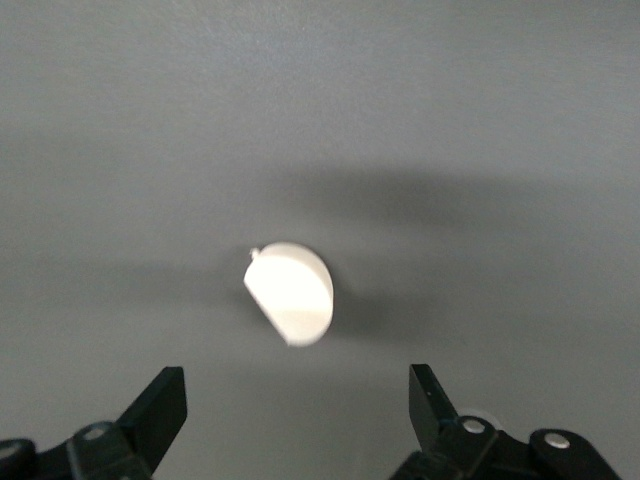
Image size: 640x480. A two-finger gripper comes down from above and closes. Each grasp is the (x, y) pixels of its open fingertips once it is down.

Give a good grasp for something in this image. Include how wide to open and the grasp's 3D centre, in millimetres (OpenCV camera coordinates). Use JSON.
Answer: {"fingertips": [[255, 314], [343, 252]], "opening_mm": 77, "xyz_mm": [-17, 28, 266]}

